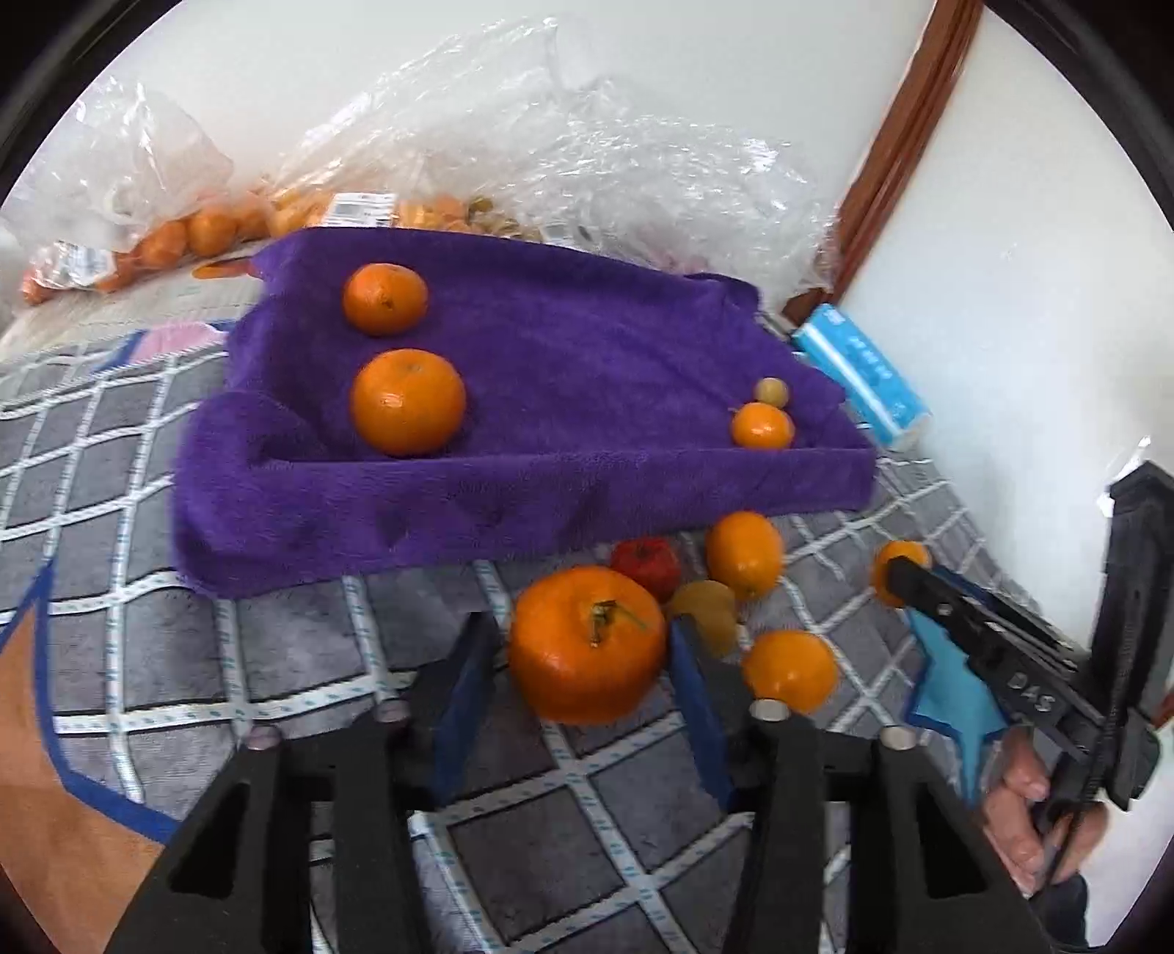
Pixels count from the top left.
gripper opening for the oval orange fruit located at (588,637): 3.8 cm
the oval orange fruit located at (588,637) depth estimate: 10.1 cm
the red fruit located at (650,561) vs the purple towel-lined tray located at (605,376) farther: The purple towel-lined tray
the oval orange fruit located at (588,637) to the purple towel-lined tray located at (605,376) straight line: 17.1 cm
